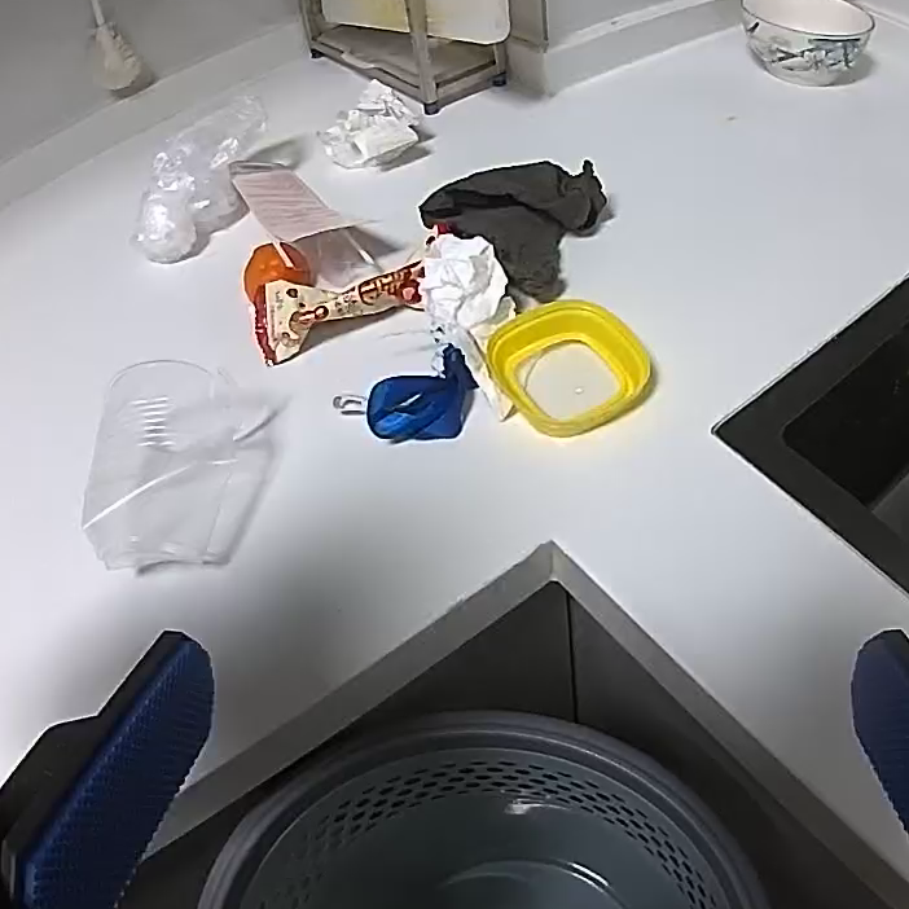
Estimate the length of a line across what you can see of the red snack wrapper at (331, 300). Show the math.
Actual size: about 9.9 cm
Edge pixels: (255, 331), (423, 263)
Size in the image = sqrt((423 - 255)^2 + (331 - 263)^2) = 181 px
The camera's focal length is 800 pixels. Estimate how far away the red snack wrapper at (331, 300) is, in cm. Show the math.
Distance = focal length * actual size / size in the image = 800 * 9.9 / 181 = 43.8 cm
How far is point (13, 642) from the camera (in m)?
0.30
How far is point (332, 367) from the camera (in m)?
0.41
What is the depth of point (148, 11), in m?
0.57
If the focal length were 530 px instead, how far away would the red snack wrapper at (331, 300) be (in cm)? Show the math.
Distance = focal length * actual size / size in the image = 530 * 9.9 / 181 = 29.0 cm
